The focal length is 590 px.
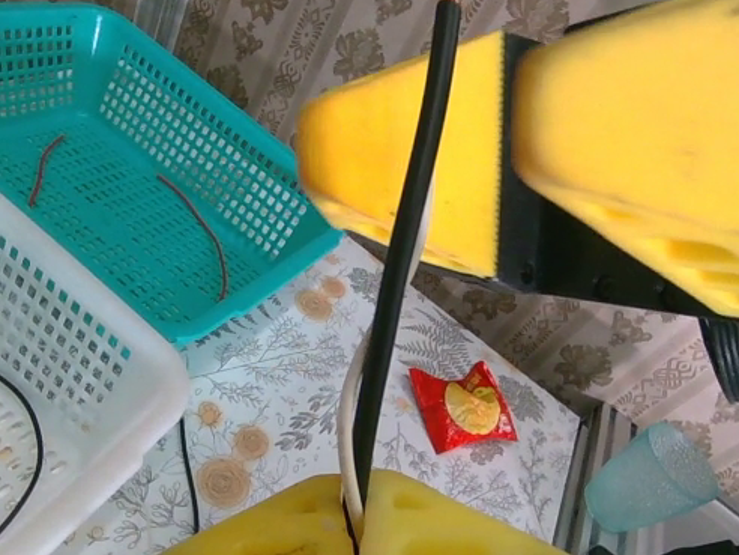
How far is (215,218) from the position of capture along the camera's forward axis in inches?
23.15

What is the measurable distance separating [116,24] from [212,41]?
17.6 centimetres

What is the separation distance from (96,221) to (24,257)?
0.593 ft

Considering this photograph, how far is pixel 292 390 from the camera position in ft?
1.631

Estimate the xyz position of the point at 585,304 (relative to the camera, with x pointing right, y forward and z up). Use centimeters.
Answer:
(24.3, 67.0, -3.1)

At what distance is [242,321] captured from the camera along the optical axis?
0.525 m

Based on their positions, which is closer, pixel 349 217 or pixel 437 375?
pixel 349 217

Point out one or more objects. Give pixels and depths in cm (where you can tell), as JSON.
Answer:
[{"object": "black cable", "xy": [403, 247]}, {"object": "teal basket", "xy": [238, 140], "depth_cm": 56.6}, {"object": "red packet", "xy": [463, 406], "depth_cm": 54.7}]

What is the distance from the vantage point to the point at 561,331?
69.7 cm

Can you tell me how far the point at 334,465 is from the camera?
465 millimetres

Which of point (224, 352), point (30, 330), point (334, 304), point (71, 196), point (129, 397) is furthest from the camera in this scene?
point (334, 304)

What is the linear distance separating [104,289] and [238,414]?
16.3 cm

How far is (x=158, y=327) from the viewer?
34.1cm

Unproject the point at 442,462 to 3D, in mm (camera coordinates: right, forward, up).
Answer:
(65, 523, -166)

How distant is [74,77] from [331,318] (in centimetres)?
35.7

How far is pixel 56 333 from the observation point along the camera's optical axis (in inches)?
13.81

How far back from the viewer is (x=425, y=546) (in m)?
0.071
